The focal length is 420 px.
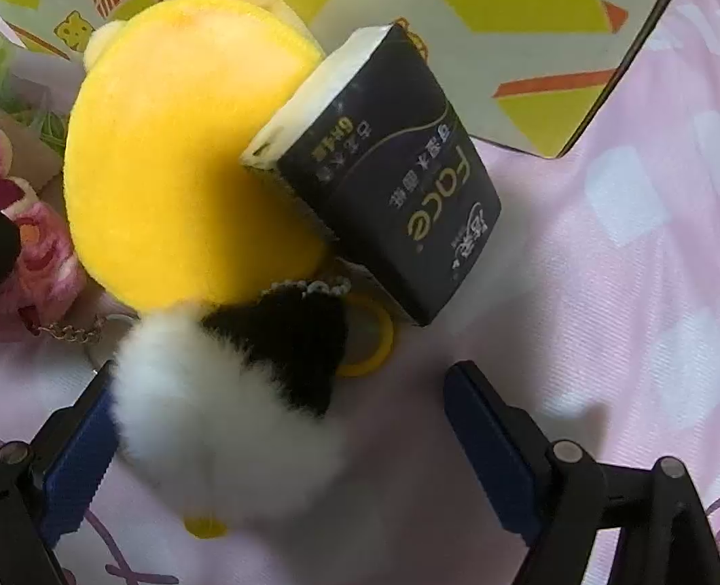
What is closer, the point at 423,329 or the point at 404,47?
the point at 404,47

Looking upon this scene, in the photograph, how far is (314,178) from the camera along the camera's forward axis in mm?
75

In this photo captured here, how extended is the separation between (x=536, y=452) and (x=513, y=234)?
0.068 m

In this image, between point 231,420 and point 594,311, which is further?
point 594,311

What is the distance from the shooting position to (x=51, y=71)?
0.107 meters

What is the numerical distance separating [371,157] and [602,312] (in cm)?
9.2

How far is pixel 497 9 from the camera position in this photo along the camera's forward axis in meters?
0.078

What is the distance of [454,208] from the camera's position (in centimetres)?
10.1

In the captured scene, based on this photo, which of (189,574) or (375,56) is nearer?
(375,56)

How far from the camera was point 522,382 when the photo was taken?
0.116 m

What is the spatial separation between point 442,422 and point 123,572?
0.403 feet

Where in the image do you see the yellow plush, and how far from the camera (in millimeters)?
(184, 166), 84 millimeters

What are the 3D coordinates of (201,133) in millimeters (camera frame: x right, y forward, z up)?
(-34, 82, 35)

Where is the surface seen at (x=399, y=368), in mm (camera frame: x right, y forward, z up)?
(12, 117, -21)

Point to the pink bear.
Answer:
(45, 261)

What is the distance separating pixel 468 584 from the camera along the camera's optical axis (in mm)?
105

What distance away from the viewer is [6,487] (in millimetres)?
51

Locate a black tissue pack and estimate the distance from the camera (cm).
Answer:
(382, 181), 8.3 cm

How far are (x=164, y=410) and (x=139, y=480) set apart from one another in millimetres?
61

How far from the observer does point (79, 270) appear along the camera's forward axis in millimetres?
108
